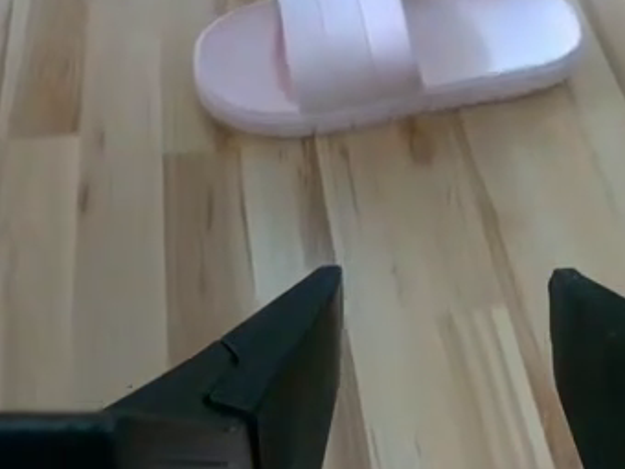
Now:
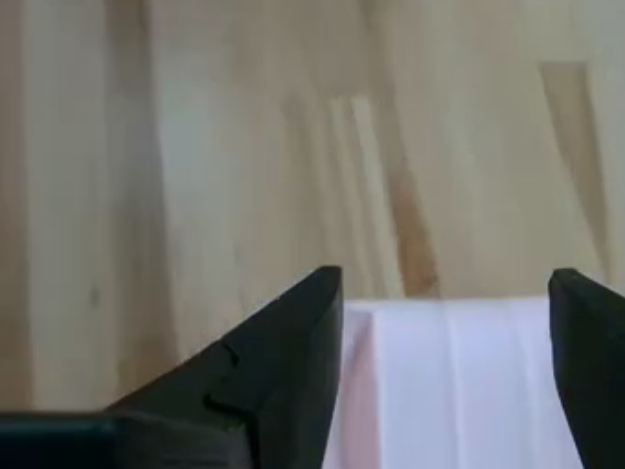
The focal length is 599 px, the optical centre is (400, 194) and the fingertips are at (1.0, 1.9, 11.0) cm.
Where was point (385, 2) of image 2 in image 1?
[505, 224]
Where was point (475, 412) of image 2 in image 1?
out of view
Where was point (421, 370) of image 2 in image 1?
out of view
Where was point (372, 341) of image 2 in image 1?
out of view
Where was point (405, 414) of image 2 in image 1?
out of view
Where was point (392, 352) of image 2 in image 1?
out of view
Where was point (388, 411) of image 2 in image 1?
out of view
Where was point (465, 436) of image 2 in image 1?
out of view
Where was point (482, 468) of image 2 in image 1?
out of view
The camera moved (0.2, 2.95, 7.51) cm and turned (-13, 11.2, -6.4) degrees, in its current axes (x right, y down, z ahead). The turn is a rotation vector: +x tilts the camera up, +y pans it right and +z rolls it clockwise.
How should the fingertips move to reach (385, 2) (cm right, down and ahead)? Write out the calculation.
In image 1: (505, 224)
Lens distortion: small
With the camera's turn undone = (505, 224) rotated by (13, -11.2, 6.4) degrees = (391, 92)
Disparity in y = 92 - 2 = 90 px
Pixels from centre = 92 - 194 = -102 px
Depth = (focal length * move down - pixels from centre * move ahead) / disparity = (599 * 2.95 - (-102) * 7.51) / 90 = (1767.05 - (-766.02)) / 90 = 2533.07 / 90 = 28.1 cm
Right of the camera = (x - centre x) * depth / focal length = (385 - 400) * 28.1 / 599 = -0.7 cm
Down from the camera = (y - centre y) * depth / focal length = (2 - 194) * 28.1 / 599 = -9.0 cm
Offset = (right, down, depth) - fingertips = (-0.7, -9.0, 28.1) - (1.0, 1.9, 11.0) = (-1.7, -10.9, 17.1) cm
Between the fingers? no
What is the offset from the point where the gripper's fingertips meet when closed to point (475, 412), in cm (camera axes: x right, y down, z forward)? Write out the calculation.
In image 1: out of view, so can't triangulate
Estimated depth: about 18.7 cm
Right of the camera = (x - centre x) * depth / focal length = (475 - 400) * 18.7 / 599 = 2.3 cm
Down from the camera = (y - centre y) * depth / focal length = (412 - 194) * 18.7 / 599 = 6.8 cm
Offset = (right, down, depth) - fingertips = (2.3, 6.8, 18.7) - (1.0, 1.9, 11.0) = (1.3, 4.9, 7.7) cm
Between the fingers? no
